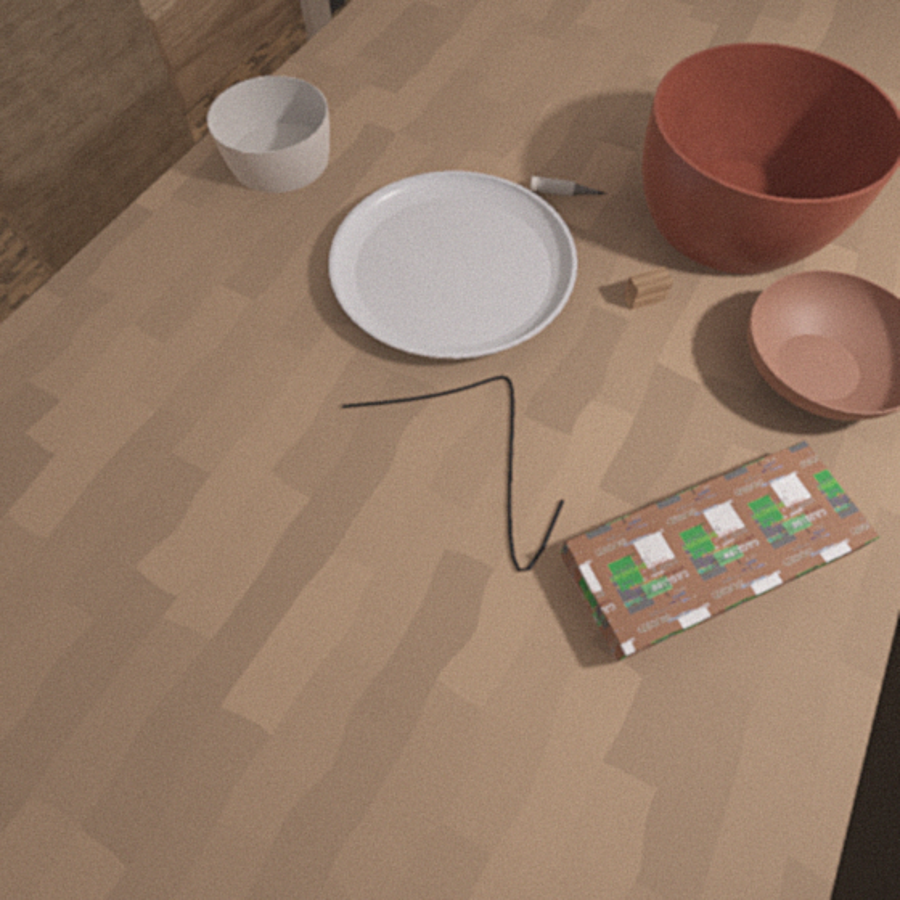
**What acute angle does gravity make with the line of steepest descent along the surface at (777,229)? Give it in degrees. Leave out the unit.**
4

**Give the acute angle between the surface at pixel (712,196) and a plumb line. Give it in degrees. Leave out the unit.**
1

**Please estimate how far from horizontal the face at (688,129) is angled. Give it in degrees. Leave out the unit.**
71

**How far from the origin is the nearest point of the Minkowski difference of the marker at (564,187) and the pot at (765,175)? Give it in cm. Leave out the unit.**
4.3

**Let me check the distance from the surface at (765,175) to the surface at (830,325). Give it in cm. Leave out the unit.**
23.0

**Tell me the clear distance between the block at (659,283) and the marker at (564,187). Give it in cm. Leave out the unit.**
13.8

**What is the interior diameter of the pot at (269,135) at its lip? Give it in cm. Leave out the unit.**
13.4

